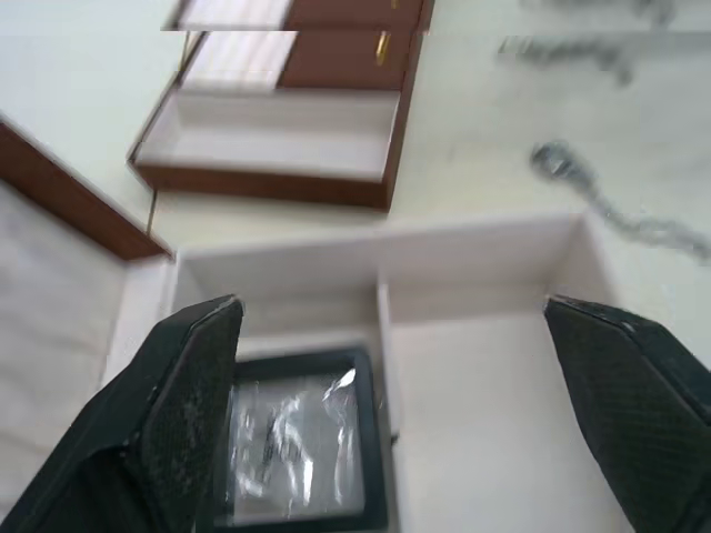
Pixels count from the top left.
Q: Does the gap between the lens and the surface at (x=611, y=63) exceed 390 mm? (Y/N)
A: N
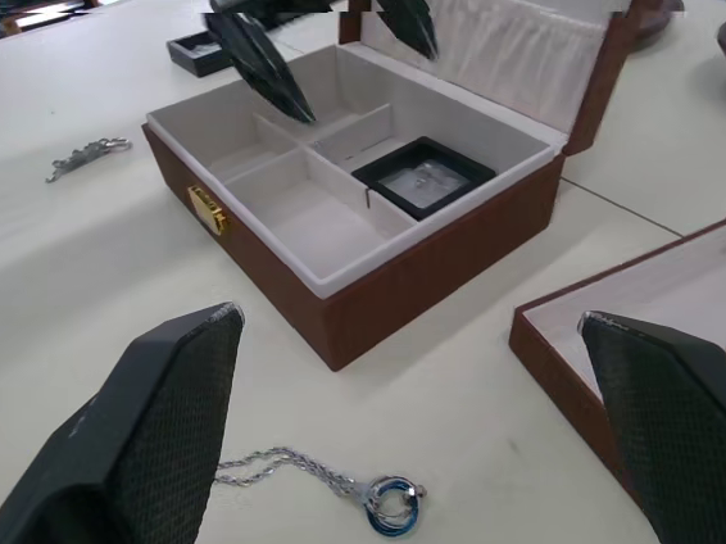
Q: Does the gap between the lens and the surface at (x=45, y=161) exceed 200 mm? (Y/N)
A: Y
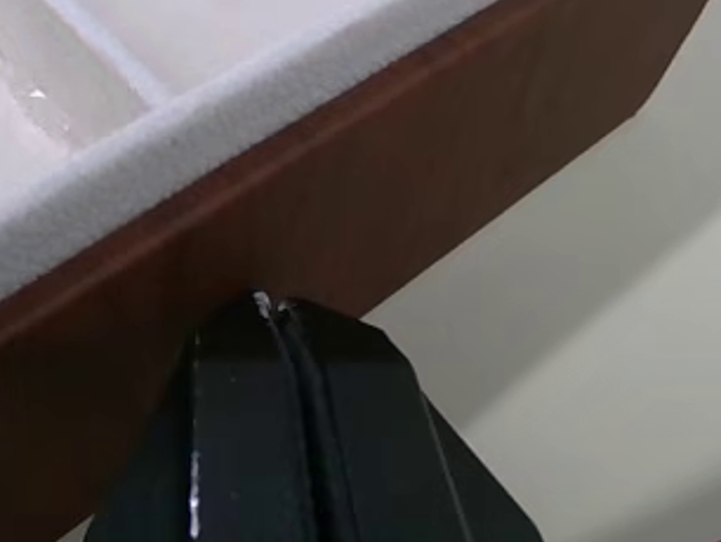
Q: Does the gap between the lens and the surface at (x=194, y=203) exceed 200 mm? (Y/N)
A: N
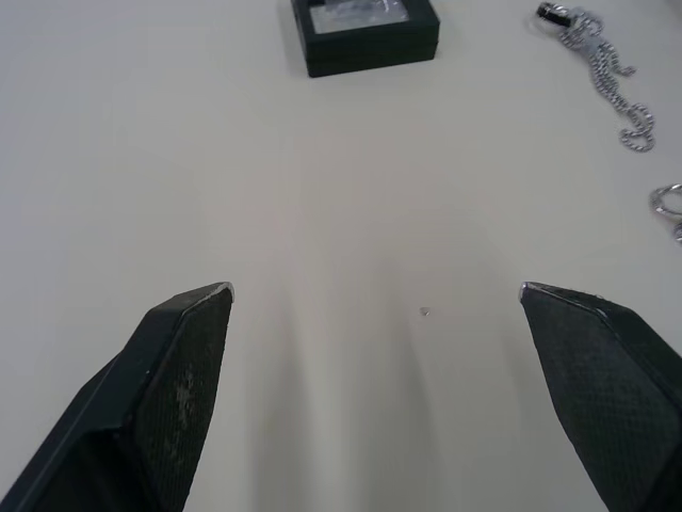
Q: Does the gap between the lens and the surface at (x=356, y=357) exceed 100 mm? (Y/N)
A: Y
